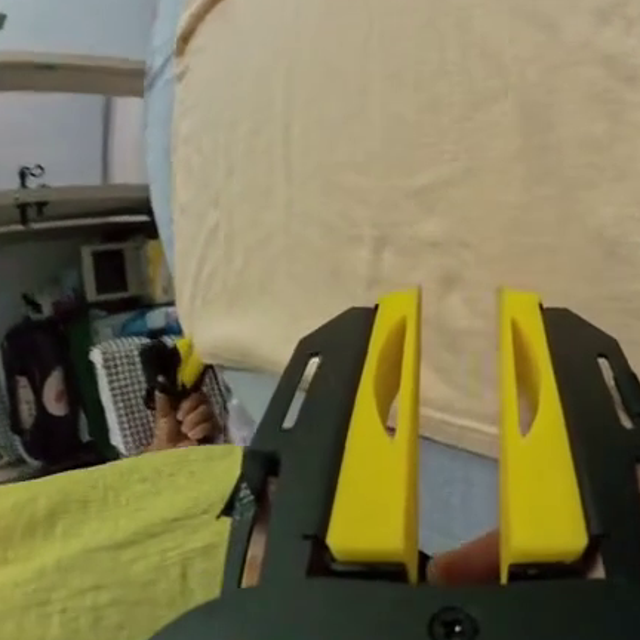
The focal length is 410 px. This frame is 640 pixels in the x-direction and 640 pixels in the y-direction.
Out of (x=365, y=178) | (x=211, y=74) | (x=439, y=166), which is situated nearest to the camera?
(x=439, y=166)

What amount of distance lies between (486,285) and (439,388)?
0.073 metres

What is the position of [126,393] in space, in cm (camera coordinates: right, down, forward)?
(-67.7, 24.2, 138.6)

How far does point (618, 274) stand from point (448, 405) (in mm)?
128

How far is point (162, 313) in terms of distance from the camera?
144.0 centimetres

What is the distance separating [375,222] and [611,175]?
150mm

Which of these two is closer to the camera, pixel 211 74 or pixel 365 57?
pixel 365 57

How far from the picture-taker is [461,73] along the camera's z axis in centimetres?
19.3

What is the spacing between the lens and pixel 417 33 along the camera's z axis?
0.213m

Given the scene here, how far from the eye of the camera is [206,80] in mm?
460

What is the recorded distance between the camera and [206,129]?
46.4cm

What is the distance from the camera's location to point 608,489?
0.179 ft

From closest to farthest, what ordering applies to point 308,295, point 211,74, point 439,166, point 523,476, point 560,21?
point 523,476
point 560,21
point 439,166
point 308,295
point 211,74

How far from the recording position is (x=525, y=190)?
0.175m

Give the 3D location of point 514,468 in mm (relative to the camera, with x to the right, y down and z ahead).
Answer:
(33, 27, 64)

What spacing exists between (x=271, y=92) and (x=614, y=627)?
0.402 meters

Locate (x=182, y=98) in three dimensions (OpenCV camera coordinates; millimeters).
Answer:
(-205, -290, 522)

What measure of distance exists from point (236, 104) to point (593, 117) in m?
0.358

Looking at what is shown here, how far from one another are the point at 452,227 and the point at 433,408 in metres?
0.111

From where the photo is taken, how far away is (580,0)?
132mm

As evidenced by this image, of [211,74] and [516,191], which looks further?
[211,74]

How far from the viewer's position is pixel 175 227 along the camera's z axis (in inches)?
22.13
